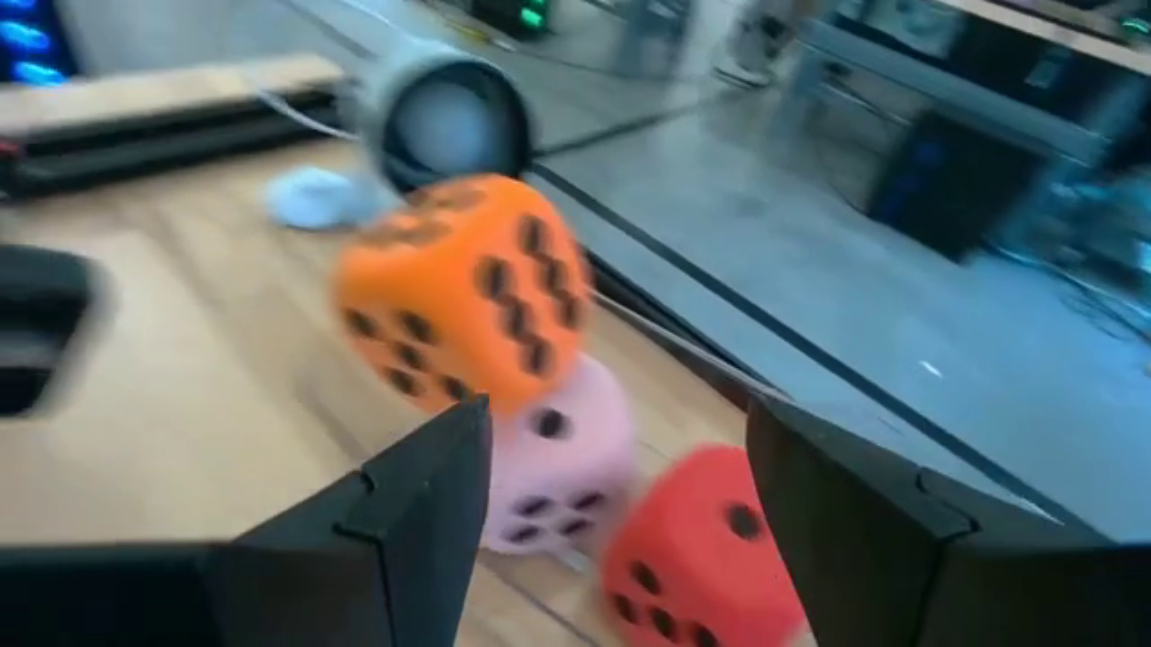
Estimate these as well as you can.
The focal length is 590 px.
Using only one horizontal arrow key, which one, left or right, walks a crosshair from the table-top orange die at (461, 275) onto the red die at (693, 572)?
Right.
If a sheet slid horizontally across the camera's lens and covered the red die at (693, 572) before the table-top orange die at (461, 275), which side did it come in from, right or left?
Right.
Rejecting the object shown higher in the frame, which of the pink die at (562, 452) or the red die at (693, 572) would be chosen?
The red die.
